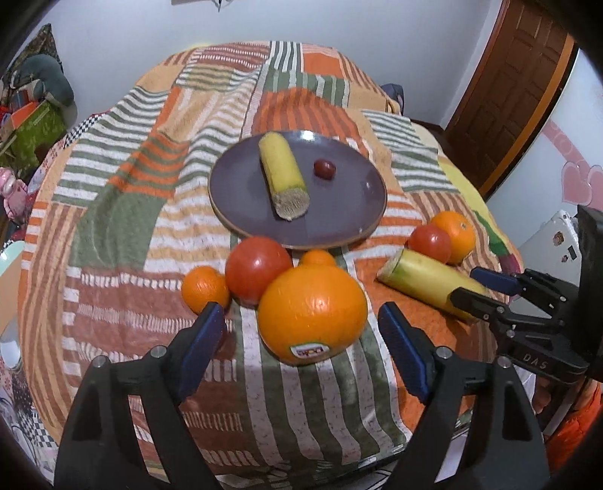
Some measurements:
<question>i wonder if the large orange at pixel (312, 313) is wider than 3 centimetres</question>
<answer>Yep.</answer>
